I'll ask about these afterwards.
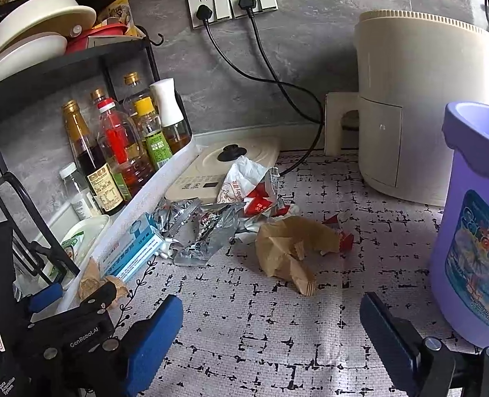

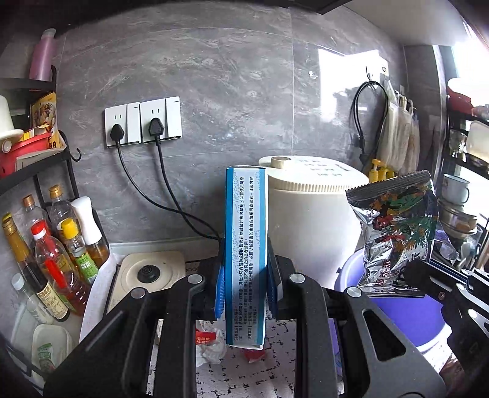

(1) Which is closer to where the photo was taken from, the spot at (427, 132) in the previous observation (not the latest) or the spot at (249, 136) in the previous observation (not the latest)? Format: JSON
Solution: {"answer": "spot at (427, 132) in the previous observation (not the latest)"}
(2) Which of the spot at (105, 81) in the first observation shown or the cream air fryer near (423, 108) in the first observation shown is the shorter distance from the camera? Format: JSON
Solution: {"answer": "cream air fryer near (423, 108) in the first observation shown"}
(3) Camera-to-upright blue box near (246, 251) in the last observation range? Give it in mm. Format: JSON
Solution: {"answer_mm": 91}
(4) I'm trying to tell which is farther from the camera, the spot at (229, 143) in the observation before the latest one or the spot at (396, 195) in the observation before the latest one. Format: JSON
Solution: {"answer": "spot at (229, 143) in the observation before the latest one"}
